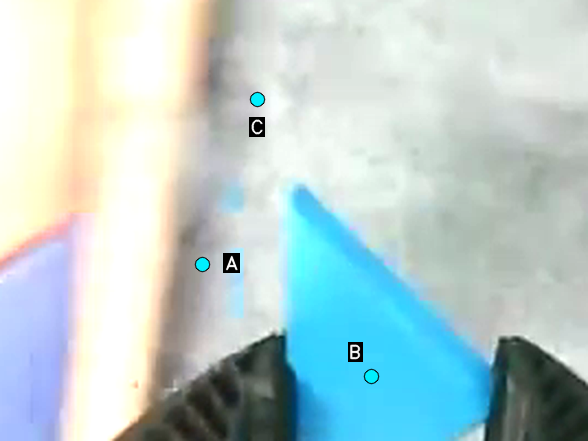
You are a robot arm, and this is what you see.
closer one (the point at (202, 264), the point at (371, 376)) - The point at (371, 376)
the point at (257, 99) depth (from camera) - 5 inches
